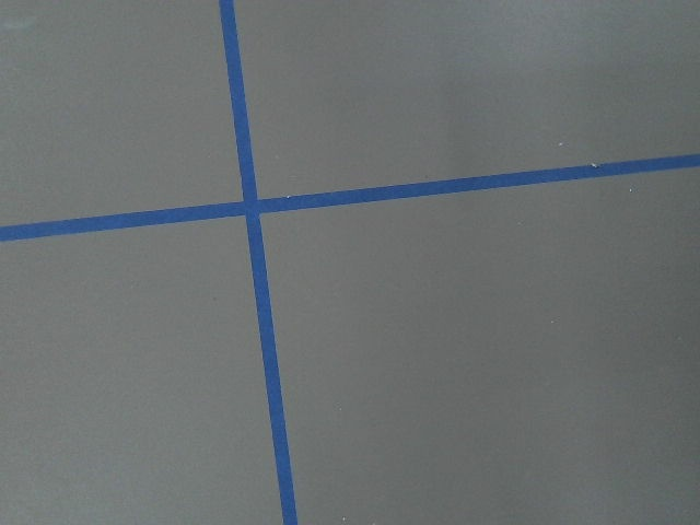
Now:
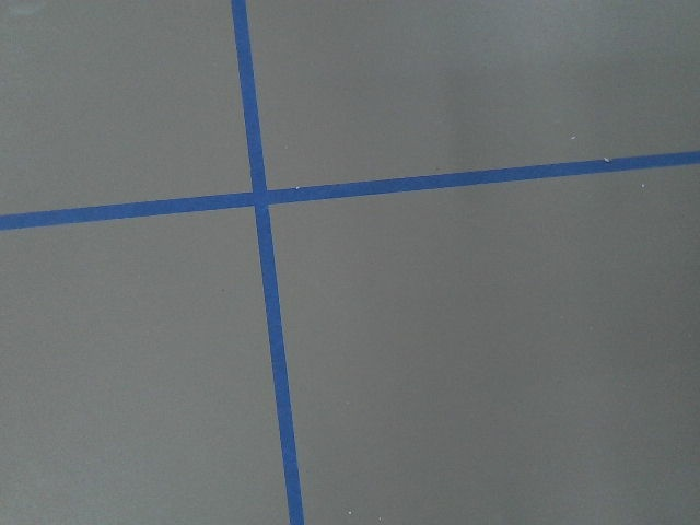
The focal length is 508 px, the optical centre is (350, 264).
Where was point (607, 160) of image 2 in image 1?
[595, 165]
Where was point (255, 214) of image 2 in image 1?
[246, 224]
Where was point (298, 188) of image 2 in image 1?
[288, 197]
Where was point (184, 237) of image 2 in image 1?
[176, 247]
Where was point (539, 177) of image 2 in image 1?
[529, 183]
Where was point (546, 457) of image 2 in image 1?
[539, 462]
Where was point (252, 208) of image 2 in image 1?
[243, 217]
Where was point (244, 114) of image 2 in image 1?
[234, 124]
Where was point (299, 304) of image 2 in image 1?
[291, 312]
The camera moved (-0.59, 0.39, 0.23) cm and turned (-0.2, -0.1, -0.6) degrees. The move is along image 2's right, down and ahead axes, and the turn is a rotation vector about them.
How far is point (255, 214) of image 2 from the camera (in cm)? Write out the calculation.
Match in image 1: (246, 224)
Lens distortion: small
Corrected for the turn = (246, 224) rotated by (0.2, 0.1, 0.6) degrees = (247, 221)
Parallax in x = 247 − 255 = -8 px, too small to triangulate
Depth ≈ 36.4 cm
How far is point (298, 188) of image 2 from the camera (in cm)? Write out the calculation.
Match in image 1: (288, 197)
Lens distortion: small
Corrected for the turn = (288, 197) rotated by (0.2, 0.1, 0.6) degrees = (290, 195)
Parallax in x = 290 − 298 = -8 px, too small to triangulate
Depth ≈ 36.7 cm
